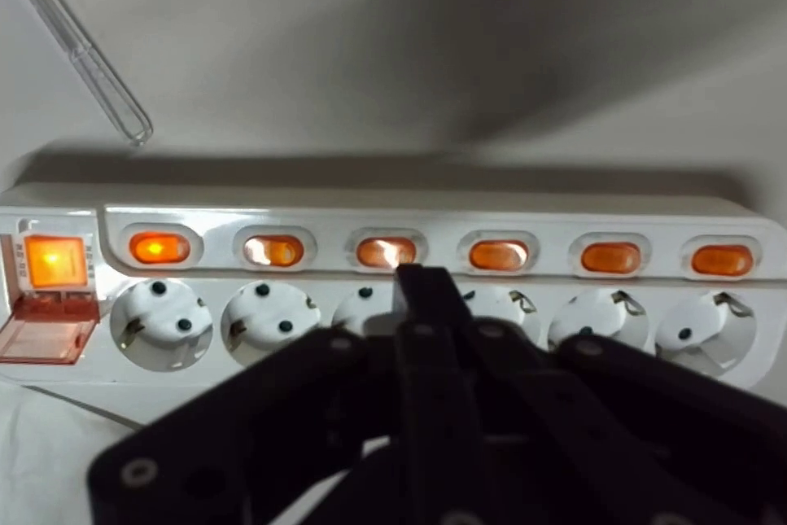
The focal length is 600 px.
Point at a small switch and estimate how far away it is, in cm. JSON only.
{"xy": [160, 247], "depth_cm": 21.9}
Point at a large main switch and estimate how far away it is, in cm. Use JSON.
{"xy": [55, 262], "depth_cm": 22.0}
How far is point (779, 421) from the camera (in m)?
0.099
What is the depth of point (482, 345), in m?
0.123
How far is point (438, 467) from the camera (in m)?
0.078
